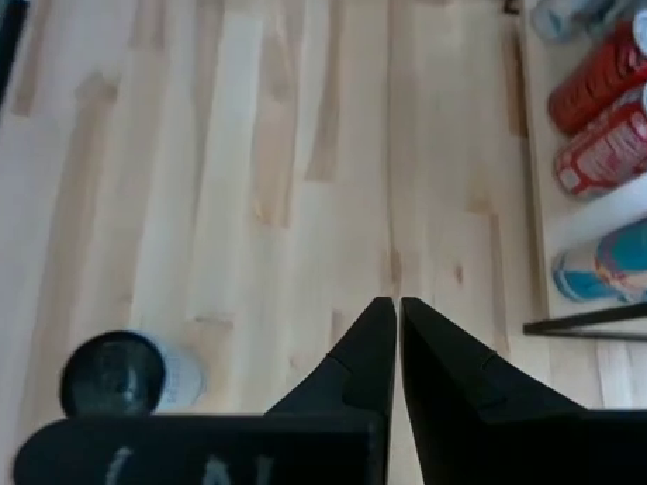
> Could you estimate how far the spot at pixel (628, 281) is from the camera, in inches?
About 13.1 inches
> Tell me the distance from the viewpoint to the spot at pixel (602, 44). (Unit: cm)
About 38.6 centimeters
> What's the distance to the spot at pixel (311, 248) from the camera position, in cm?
About 44.7 centimeters
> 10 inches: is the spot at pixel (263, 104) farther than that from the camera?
Yes
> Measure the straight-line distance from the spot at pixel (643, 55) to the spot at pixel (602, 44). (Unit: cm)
About 4.8 centimeters
